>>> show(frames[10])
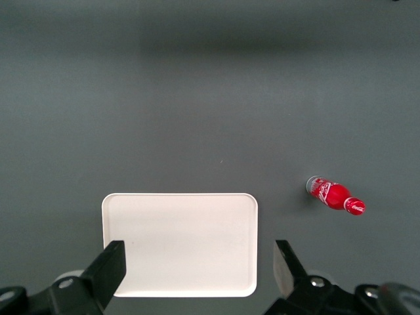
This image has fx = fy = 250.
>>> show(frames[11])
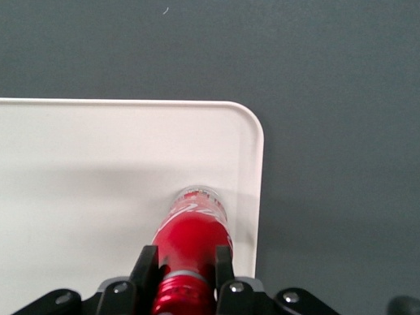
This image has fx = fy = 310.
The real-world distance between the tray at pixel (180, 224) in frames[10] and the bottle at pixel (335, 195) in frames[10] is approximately 35.5 centimeters.
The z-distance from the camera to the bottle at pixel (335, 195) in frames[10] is 48.1 centimeters.
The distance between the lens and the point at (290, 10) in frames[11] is 26.3 centimeters.
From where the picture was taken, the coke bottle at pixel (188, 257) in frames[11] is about 14.7 centimeters away.
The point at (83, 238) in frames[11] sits 30.8 centimeters from the camera.
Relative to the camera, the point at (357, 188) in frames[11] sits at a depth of 30.2 centimeters.
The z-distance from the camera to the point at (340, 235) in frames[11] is 31.4 centimeters.
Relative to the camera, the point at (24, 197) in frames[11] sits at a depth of 29.7 centimeters.
